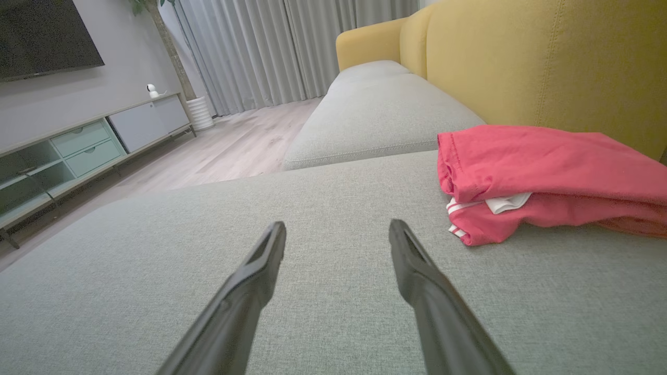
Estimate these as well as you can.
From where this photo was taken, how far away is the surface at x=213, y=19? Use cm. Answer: Approx. 324.6 centimeters
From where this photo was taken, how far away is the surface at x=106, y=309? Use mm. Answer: Approx. 267 millimeters
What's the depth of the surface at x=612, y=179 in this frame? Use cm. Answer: Approx. 20.8 centimeters
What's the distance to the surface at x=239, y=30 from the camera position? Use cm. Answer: Approx. 329.5 centimeters
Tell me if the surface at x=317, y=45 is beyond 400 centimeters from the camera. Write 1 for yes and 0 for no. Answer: 0
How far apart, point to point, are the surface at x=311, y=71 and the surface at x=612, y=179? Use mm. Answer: Approx. 3776 millimeters
